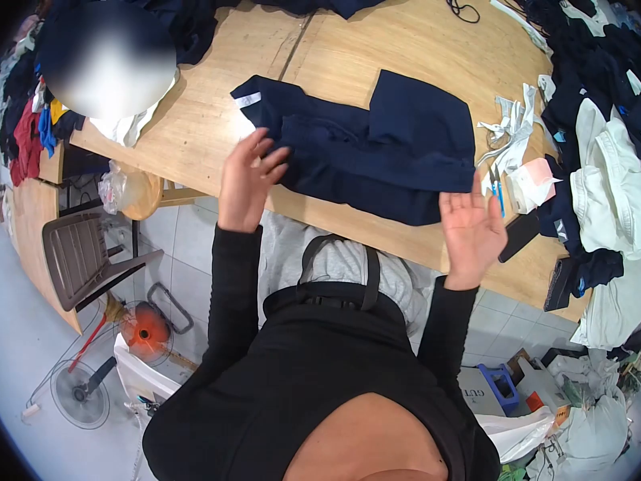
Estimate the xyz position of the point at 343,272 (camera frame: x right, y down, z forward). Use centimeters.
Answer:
(3.8, 5.3, 40.5)

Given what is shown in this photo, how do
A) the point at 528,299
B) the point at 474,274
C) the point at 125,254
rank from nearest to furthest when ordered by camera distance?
the point at 474,274
the point at 528,299
the point at 125,254

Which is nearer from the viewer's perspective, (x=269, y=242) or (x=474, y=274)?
(x=474, y=274)

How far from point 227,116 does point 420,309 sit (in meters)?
0.56

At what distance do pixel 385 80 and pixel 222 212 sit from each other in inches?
14.18

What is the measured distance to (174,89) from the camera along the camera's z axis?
40.8 centimetres

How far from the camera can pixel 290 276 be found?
41.6 cm

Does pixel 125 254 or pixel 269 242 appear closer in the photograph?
pixel 269 242

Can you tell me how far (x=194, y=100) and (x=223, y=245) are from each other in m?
0.34

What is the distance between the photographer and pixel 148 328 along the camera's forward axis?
3.845 feet

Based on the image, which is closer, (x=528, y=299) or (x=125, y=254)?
(x=528, y=299)

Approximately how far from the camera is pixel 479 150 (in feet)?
1.34

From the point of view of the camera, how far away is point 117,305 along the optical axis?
1.67m

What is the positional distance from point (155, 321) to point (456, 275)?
5.566 ft

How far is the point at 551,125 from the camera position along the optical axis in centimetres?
34.7

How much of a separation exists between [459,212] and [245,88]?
0.45m

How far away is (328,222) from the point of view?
1.556 ft

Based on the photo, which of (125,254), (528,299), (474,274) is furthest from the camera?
(125,254)

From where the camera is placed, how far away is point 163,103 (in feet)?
1.36

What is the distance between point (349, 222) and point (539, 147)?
1.674 ft

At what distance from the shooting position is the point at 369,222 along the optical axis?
468 mm

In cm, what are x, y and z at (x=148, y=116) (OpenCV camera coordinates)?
(-39.1, -27.4, 40.2)

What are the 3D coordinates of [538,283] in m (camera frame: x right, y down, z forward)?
(0.601, 0.121, 0.475)
